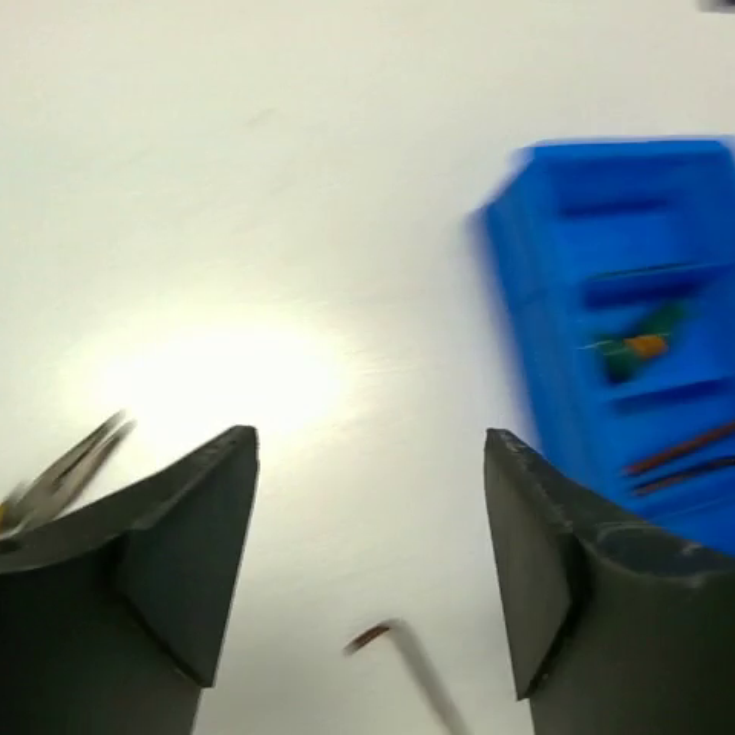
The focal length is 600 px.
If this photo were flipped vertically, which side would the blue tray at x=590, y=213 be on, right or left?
right

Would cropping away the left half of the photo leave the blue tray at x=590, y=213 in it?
yes

